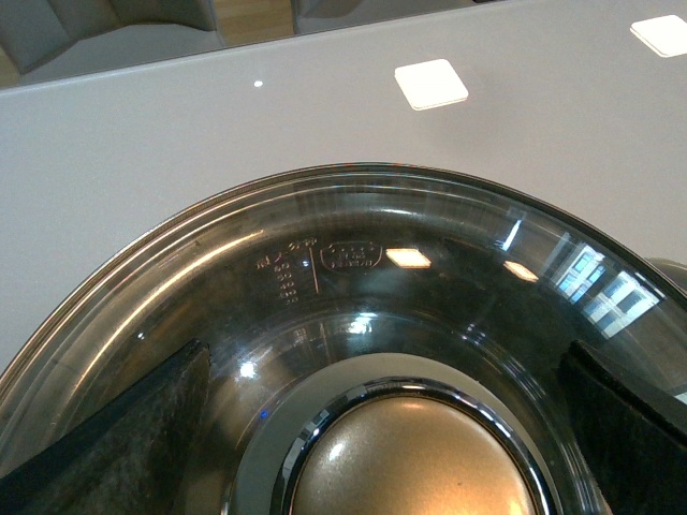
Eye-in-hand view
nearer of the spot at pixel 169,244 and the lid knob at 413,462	lid knob at 413,462
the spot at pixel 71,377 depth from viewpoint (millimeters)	137
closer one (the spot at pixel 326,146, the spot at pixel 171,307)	spot at pixel 171,307
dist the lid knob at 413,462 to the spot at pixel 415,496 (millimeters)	5
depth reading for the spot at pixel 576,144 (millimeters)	384
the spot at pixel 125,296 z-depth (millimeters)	148
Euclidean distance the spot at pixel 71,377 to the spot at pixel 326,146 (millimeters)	298
